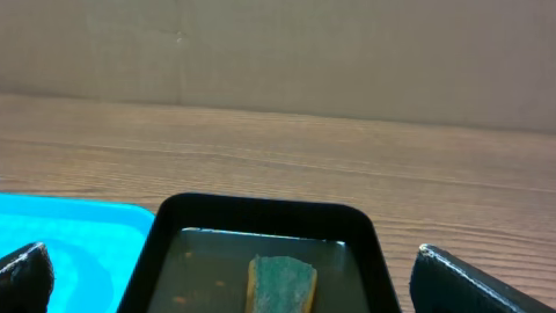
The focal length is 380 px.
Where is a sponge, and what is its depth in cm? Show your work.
Location: (280, 290)
Edge pixels: (248, 293), (311, 302)
Apparent size = sqrt((311 - 248)^2 + (302 - 293)^2) = 64 px
Real size ≈ 4.4 cm
Distance = focal length * real size / apparent size = 380 * 4.4 / 64 = 26.1 cm
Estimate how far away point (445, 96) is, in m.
0.585
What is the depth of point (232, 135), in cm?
55.8
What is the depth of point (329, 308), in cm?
28.8
